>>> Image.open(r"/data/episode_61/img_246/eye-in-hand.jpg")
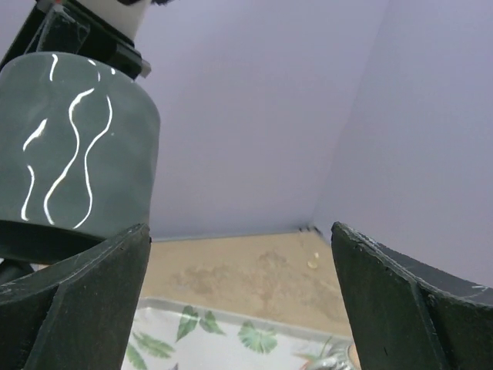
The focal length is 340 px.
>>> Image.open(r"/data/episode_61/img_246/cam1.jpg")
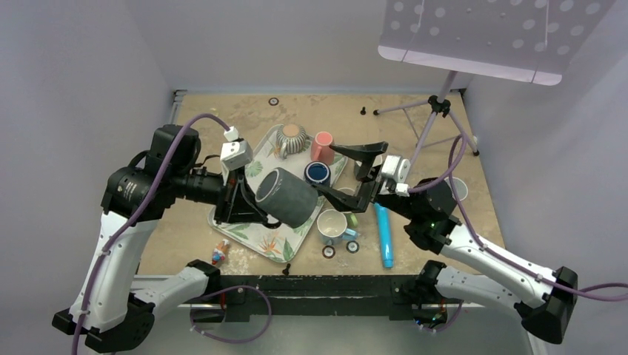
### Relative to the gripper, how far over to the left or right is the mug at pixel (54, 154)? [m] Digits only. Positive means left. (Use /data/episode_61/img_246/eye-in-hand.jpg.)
+0.076

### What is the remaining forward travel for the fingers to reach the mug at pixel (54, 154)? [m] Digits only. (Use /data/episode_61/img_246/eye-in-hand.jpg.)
0.024

